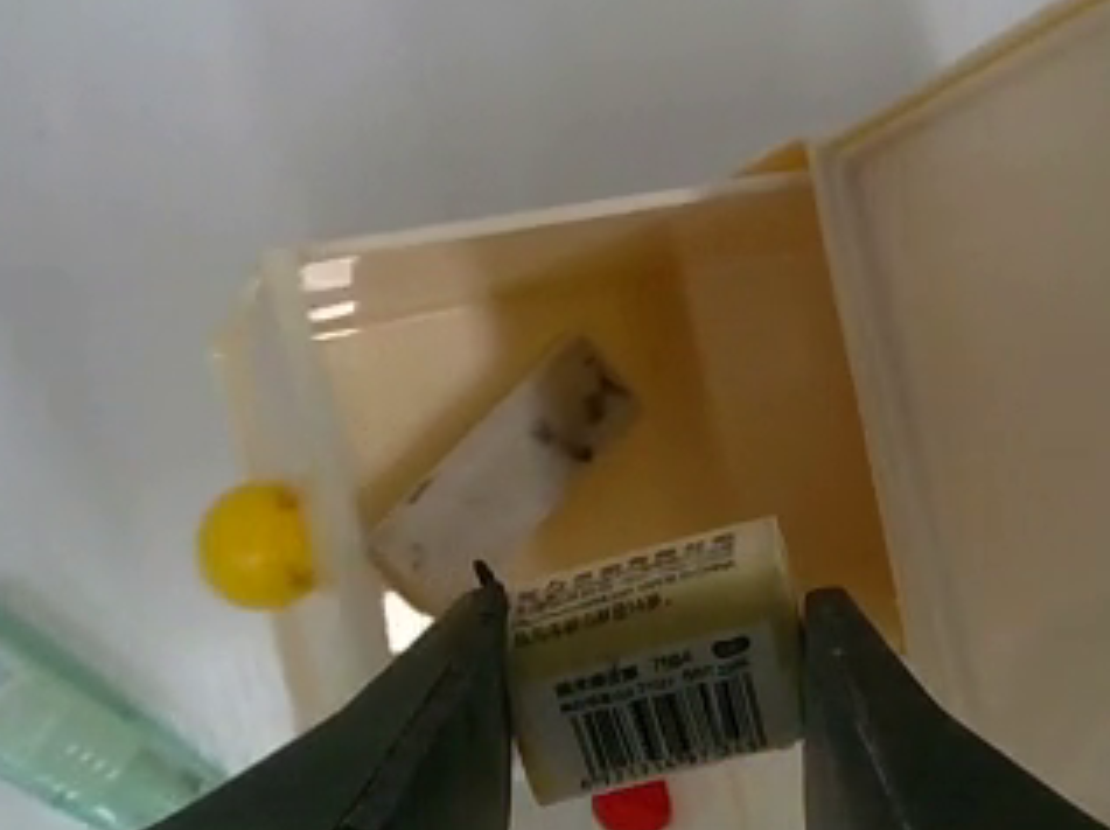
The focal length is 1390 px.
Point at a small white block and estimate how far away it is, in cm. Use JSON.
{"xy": [653, 705], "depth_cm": 13.7}
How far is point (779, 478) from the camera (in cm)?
26.2
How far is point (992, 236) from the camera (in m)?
0.169
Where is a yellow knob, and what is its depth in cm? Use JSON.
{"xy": [253, 541], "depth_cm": 19.8}
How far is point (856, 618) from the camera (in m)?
0.132
